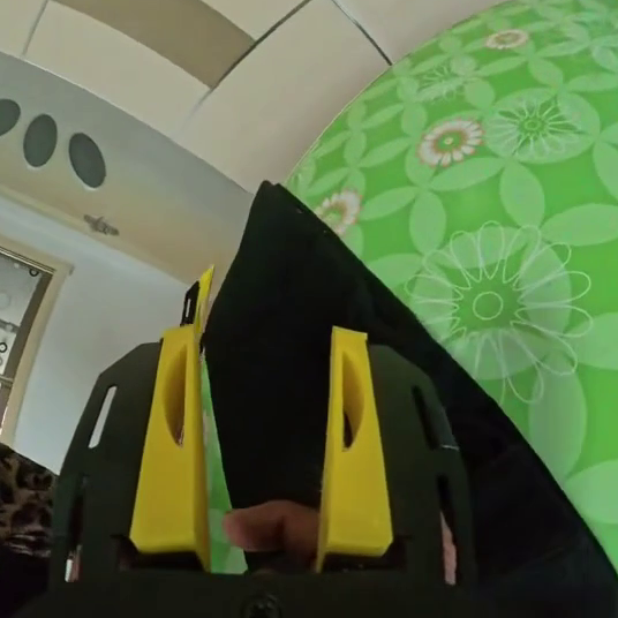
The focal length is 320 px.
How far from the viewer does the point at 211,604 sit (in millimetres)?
36

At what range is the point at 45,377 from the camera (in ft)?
4.405

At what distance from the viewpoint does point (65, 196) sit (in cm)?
152.5

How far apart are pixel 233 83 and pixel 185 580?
0.785 m

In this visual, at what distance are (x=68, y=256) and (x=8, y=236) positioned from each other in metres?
0.430

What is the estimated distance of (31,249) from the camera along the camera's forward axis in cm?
151.6

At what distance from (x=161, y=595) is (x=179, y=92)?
2.673ft

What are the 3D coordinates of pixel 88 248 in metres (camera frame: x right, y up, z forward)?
(-1.412, 0.455, 1.794)

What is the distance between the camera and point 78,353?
5.021 feet

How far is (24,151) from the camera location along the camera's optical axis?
1220 mm

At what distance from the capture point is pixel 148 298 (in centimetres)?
199.7

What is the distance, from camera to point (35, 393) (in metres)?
1.267

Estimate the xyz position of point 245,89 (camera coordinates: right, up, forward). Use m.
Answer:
(-0.121, 0.480, 0.615)

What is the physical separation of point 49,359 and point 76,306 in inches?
14.62

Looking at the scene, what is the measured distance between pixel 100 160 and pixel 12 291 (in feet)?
3.005

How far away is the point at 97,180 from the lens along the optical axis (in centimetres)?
150.4

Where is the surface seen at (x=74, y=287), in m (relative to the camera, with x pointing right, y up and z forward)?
(-1.412, 0.190, 1.646)

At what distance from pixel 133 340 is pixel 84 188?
970 millimetres
